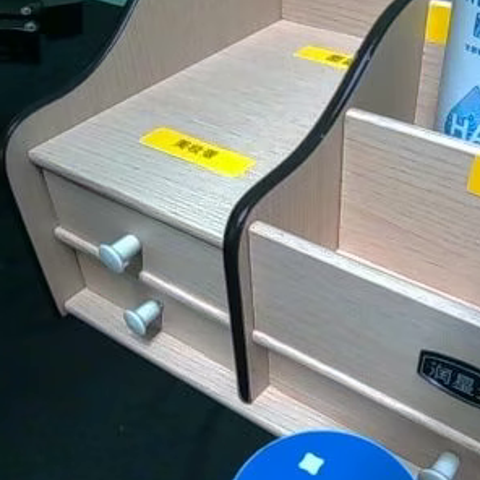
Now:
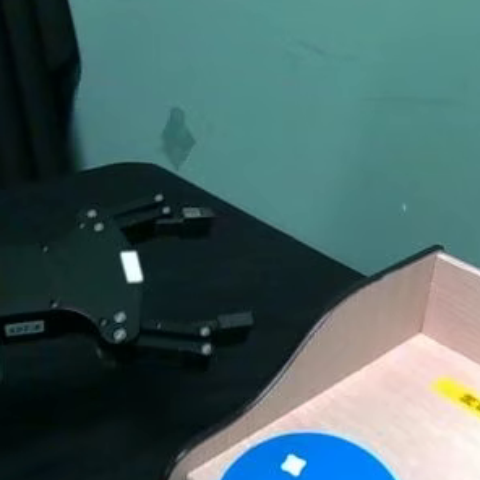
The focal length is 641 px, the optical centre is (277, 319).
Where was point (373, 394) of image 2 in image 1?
[233, 68]
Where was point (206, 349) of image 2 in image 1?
[30, 26]
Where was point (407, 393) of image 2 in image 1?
[270, 63]
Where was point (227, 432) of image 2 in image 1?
[67, 102]
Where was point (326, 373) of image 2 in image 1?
[176, 47]
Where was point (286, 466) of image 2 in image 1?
moved
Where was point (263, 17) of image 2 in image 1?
out of view
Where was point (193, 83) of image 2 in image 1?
out of view
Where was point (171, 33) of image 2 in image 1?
out of view
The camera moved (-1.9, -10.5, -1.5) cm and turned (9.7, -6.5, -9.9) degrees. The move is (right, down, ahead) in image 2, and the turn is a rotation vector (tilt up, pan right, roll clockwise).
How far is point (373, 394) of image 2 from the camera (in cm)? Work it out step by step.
In image 1: (233, 68)
Lens distortion: small
Without the rotation = (233, 68) rotated by (-9.7, 6.5, 9.9) degrees = (339, 188)
Shift in y = 188 - 394 = -206 px
Pixels from centre = 188 - 319 = -131 px
Depth = (focal length * move down - pixels from centre * move ahead) / shift = (641 * (-10.5) - (-131) * (-1.5)) / (-206) = (-6730.5 - 196.5) / (-206) = -6927 / (-206) = 33.6 cm
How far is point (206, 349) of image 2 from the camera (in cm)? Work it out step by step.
In image 1: (30, 26)
Lens distortion: small
Without the rotation = (30, 26) rotated by (-9.7, 6.5, 9.9) degrees = (162, 127)
Shift in y = 127 - 349 = -222 px
Pixels from centre = 127 - 319 = -192 px
Depth = (focal length * move down - pixels from centre * move ahead) / shift = (641 * (-10.5) - (-192) * (-1.5)) / (-222) = (-6730.5 - 288) / (-222) = -7018.5 / (-222) = 31.6 cm
